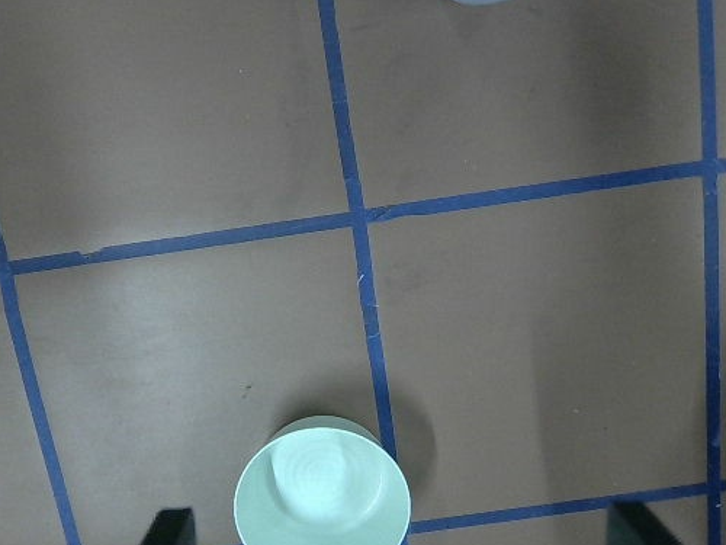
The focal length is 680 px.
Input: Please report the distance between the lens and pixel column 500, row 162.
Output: 0.446 metres
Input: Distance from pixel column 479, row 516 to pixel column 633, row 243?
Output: 0.227 metres
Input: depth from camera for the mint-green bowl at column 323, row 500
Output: 0.497 metres
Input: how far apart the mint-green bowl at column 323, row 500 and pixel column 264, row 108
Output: 0.283 metres
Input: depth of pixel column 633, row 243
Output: 0.461 metres
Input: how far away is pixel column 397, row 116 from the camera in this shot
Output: 0.438 metres
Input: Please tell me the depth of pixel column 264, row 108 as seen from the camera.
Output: 0.434 metres
